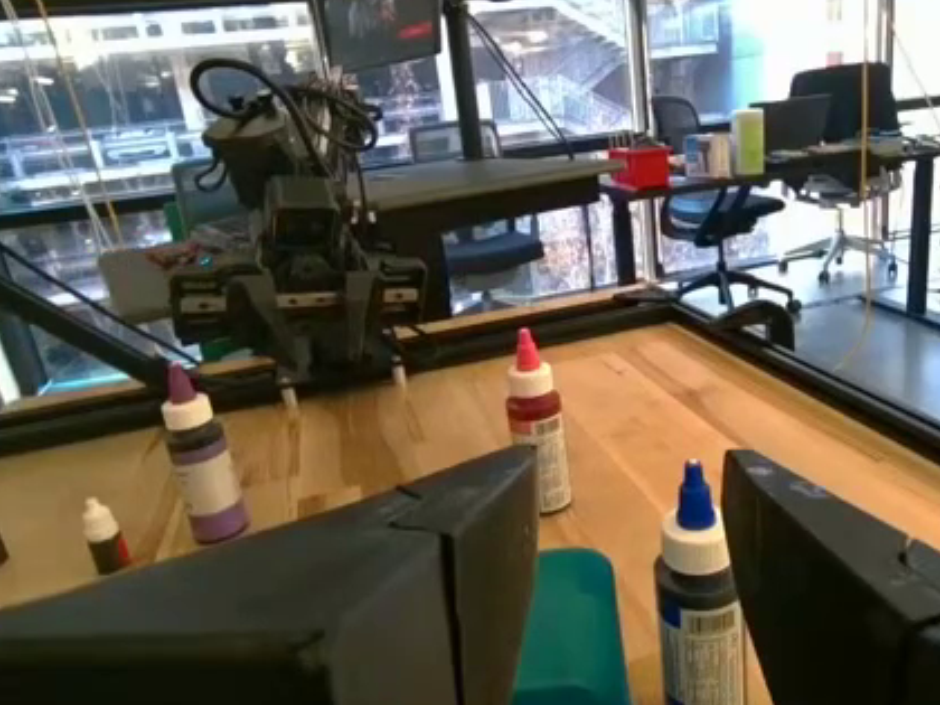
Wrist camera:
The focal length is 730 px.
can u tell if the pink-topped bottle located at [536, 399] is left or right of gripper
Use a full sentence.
To grasp the pink-topped bottle located at [536, 399], the jaws have to slide left.
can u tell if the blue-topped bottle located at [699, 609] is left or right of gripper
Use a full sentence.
To grasp the blue-topped bottle located at [699, 609], the jaws have to slide right.
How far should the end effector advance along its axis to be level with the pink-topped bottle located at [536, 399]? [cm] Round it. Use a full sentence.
The fingertips would draw level with the pink-topped bottle located at [536, 399] after a forward move of 31 cm.
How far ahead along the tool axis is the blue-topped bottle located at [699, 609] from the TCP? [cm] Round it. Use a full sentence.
The approach-axis offset between the TCP and the blue-topped bottle located at [699, 609] is 12 cm.
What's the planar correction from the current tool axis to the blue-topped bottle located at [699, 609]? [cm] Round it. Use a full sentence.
In the gripper frame, pointing the fingers straight at the blue-topped bottle located at [699, 609] calls for a shift of 4 cm right and 13 cm down.
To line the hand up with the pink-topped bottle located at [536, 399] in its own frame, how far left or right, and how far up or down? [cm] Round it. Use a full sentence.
Aligning the claw with the pink-topped bottle located at [536, 399] in the gripper frame takes 3 cm left and 13 cm down.
